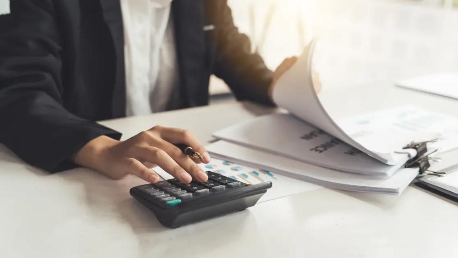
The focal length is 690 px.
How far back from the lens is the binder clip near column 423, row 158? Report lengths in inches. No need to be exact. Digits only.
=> 36
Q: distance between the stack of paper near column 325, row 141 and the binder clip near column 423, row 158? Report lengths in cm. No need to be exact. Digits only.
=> 14
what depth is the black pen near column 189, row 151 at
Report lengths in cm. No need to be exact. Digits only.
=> 88
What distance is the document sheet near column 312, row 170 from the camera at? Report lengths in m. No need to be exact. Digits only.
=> 0.92
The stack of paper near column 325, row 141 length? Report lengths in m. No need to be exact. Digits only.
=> 0.31
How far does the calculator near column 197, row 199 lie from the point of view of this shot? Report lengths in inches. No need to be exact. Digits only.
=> 30
